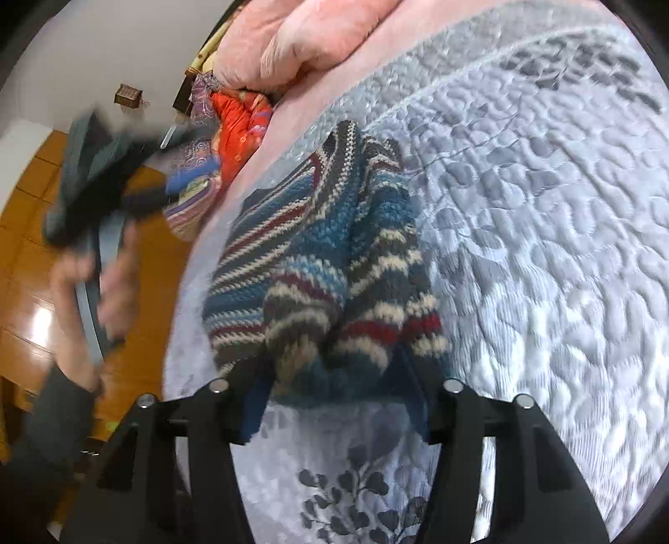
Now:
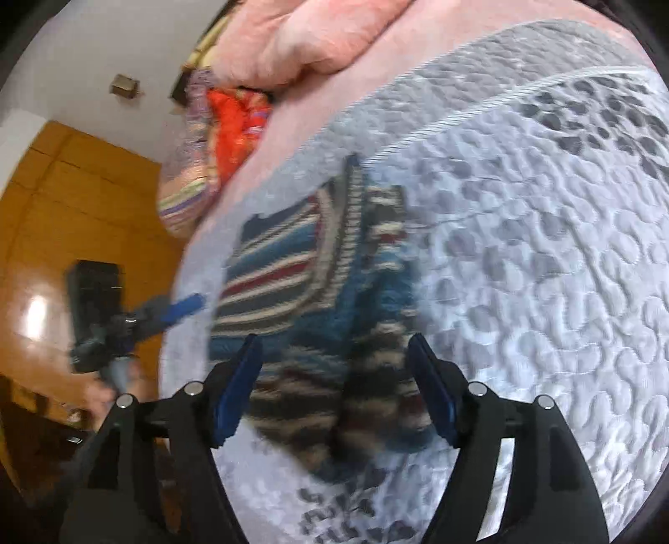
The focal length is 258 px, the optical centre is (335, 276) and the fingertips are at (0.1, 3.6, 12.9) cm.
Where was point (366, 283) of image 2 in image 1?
[363, 212]
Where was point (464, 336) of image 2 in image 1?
[473, 253]
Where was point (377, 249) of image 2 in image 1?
[372, 177]
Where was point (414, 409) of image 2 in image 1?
[427, 331]
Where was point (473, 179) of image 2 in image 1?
[463, 124]
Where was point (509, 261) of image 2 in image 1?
[506, 181]
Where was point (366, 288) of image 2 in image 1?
[363, 215]
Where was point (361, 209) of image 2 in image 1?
[356, 150]
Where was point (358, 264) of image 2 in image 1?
[353, 195]
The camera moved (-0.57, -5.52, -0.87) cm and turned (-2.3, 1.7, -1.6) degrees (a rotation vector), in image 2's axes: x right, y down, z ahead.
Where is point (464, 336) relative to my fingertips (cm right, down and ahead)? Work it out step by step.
Same point in image 1: (473, 253)
Lens distortion: too large to triangulate
Depth by eye ≈ 15.2 cm
Right of the camera ≈ 8.5 cm
Down from the camera ≈ 4.0 cm
From the fingertips = (right, down, depth) - fingertips = (8.5, 4.0, 15.2) - (0.1, 3.6, 12.9) = (8.4, 0.4, 2.3) cm
Is that point where the fingertips would close? no
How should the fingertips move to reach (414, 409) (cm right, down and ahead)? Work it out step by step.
Same point in image 1: (427, 331)
Lens distortion: too large to triangulate
Depth by eye ≈ 15.0 cm
Right of the camera ≈ 5.3 cm
Down from the camera ≈ 9.0 cm
From the fingertips = (right, down, depth) - fingertips = (5.3, 9.0, 15.0) - (0.1, 3.6, 12.9) = (5.2, 5.4, 2.1) cm
Is that point where the fingertips would close? no
